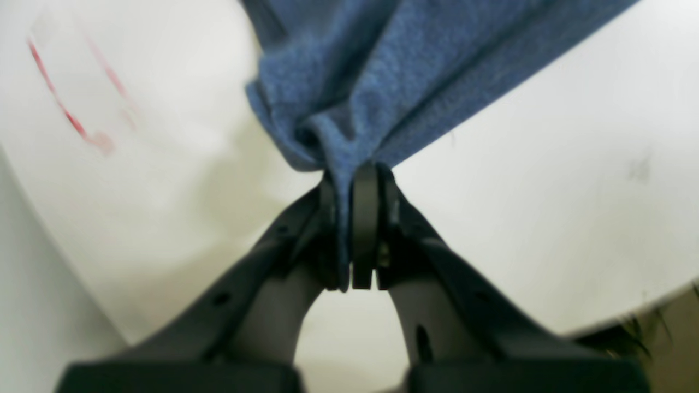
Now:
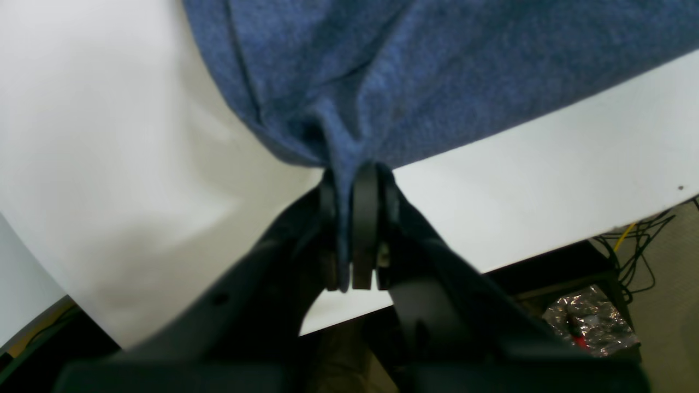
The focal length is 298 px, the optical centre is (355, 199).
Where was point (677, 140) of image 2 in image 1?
[635, 266]
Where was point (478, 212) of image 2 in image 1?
hidden
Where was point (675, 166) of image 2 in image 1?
[637, 284]
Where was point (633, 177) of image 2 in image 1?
[607, 290]
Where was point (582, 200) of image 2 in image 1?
[572, 305]
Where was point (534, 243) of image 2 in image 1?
hidden
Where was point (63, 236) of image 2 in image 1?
[149, 314]
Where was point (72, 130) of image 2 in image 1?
[176, 235]
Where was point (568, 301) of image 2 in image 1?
hidden
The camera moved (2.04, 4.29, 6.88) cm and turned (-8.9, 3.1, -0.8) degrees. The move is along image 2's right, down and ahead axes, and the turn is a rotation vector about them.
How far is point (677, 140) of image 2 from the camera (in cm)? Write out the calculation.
Same point in image 1: (635, 266)
Lens distortion: too large to triangulate
Depth by eye: about 13.5 cm
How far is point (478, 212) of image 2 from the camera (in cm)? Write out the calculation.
Same point in image 1: hidden, so can't triangulate
Depth by eye: about 17.3 cm
